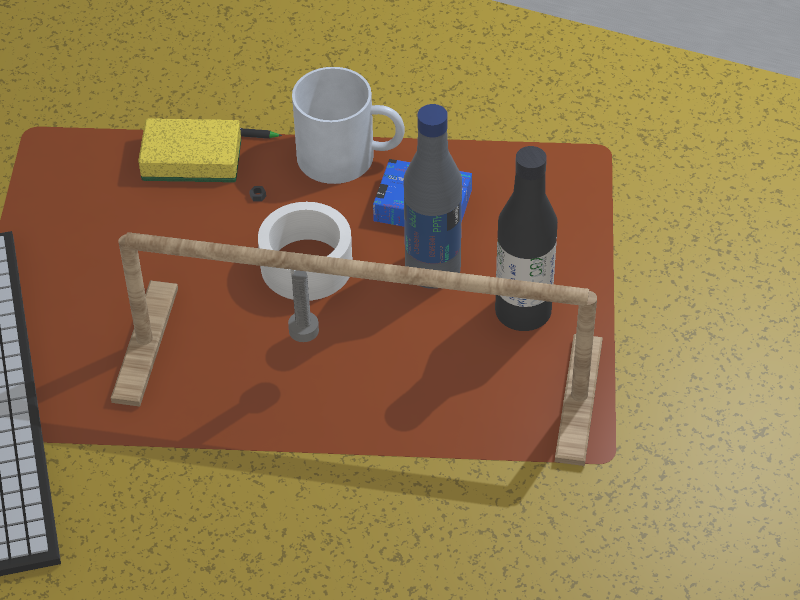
Q1. Quick one: is the mug under 30 centimeters wide? Return a boolean.
A1. True

